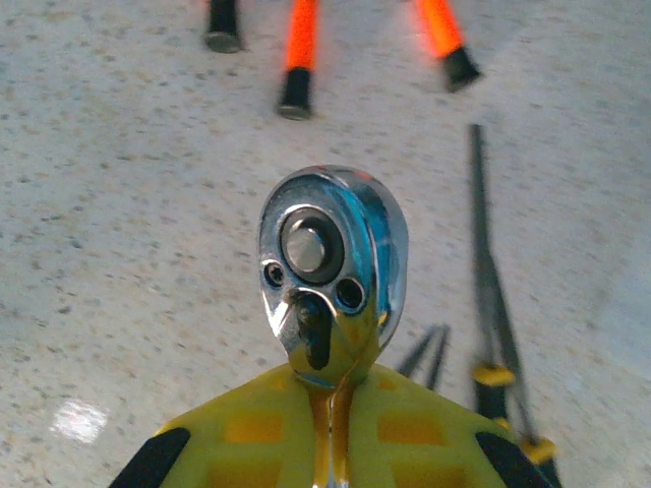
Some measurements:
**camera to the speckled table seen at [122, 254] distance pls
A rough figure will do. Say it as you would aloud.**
sixteen centimetres

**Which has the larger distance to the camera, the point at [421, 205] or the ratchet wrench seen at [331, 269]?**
the point at [421, 205]

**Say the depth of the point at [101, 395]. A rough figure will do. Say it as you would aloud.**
sixteen centimetres

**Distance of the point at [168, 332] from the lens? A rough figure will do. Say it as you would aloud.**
sixteen centimetres

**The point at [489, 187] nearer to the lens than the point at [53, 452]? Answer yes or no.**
no

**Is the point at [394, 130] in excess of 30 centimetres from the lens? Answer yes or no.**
no

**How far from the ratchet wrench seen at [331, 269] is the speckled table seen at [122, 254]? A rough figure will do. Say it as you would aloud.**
twelve centimetres

